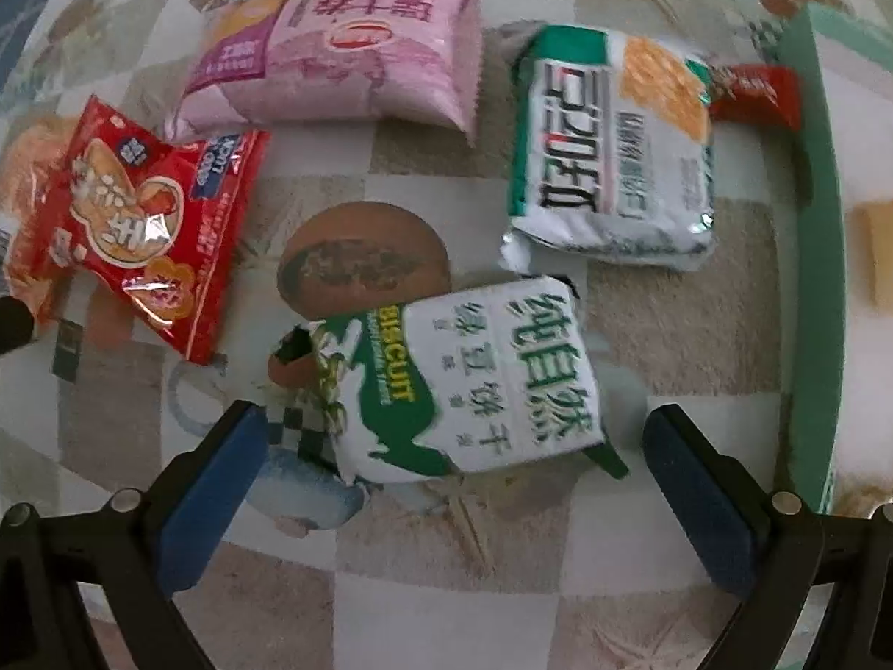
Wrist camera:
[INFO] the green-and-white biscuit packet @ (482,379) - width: 4.0 cm
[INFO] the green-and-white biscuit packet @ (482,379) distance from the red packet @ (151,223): 10.2 cm
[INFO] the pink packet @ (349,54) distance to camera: 10.6 cm
